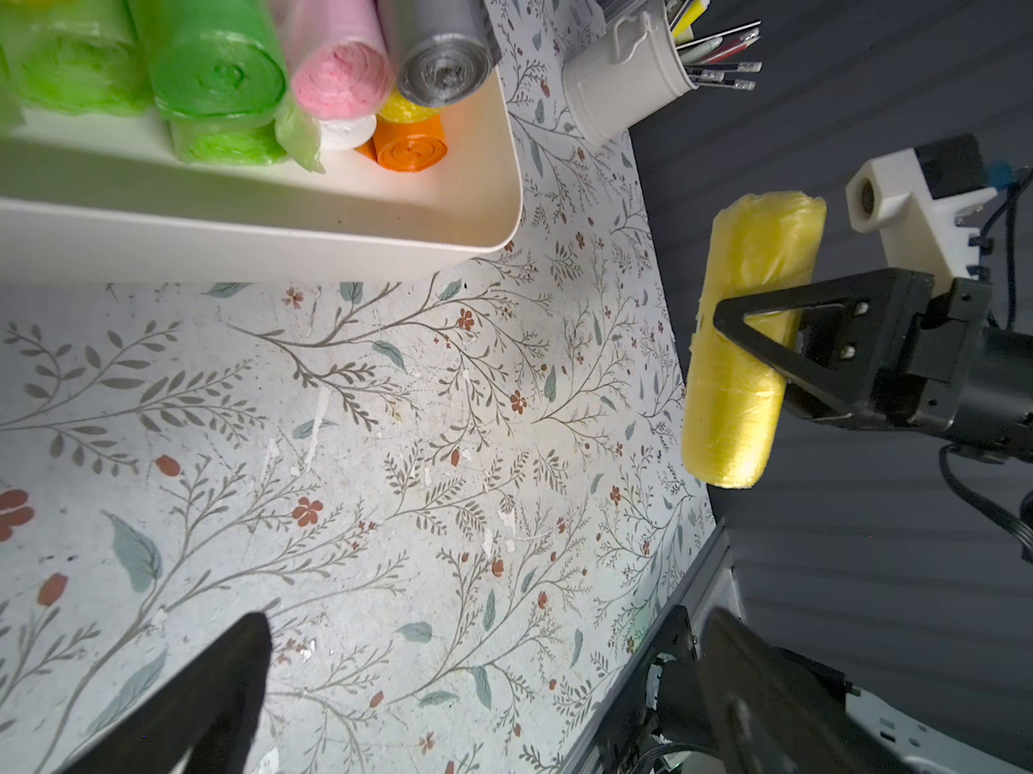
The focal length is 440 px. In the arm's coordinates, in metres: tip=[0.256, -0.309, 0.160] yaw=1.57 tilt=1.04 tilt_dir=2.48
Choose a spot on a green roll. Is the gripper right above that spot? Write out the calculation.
Green roll: pixel (213, 55)
Spot straight below the gripper: (245, 575)
Error right in the picture ≈ -0.058 m
Error up in the picture ≈ 0.156 m
Picture right, in the arm's axes = (cos(yaw), sin(yaw)) = (cos(1.57), sin(1.57)) = (0.001, 1.000)
Picture up, in the arm's axes = (-sin(yaw), cos(yaw)) = (-1.000, 0.001)
Move = error right × picture right + error up × picture up = -0.058 × (0.001, 1.000) + 0.156 × (-1.000, 0.001) = (-0.156, -0.058) m
Goal = tip + move = (0.256, -0.309) + (-0.156, -0.058) = (0.100, -0.367) m
Length of the move = √((-0.156)² + (-0.058)²) = 0.166 m
Lined up (within 0.02 m)? 0.166 ≥ 0.02, so no
